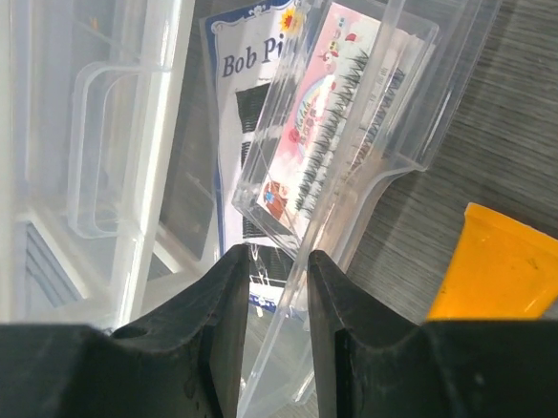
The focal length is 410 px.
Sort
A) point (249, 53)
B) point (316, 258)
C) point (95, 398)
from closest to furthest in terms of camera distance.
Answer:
point (95, 398) < point (316, 258) < point (249, 53)

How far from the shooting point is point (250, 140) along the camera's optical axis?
0.739 ft

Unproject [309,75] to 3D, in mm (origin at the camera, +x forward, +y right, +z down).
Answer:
(194, 14, -63)

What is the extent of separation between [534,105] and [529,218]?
0.044 metres

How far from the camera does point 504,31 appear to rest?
15.8 centimetres

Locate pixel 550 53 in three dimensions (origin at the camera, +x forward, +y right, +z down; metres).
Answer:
(0.149, 0.100, -0.057)

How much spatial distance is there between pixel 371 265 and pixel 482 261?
6.0 centimetres

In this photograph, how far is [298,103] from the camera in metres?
0.200

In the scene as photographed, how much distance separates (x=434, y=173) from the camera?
18.5 cm

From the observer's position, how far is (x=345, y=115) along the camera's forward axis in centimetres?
18.0

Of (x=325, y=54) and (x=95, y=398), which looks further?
(x=325, y=54)

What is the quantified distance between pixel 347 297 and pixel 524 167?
111mm

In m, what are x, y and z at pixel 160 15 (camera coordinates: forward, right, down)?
(0.169, -0.049, -0.079)

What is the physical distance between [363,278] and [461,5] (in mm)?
134

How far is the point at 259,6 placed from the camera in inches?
8.29

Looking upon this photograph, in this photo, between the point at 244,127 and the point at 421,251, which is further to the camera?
the point at 244,127

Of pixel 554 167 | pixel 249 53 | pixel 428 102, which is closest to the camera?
pixel 554 167

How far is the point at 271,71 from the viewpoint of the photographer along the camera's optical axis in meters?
0.209

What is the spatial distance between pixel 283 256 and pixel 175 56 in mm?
111

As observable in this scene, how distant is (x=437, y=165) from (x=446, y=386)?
0.543ft

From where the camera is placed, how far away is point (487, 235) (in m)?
0.165

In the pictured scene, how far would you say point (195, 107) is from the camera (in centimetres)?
28.5

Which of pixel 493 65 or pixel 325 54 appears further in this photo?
pixel 325 54
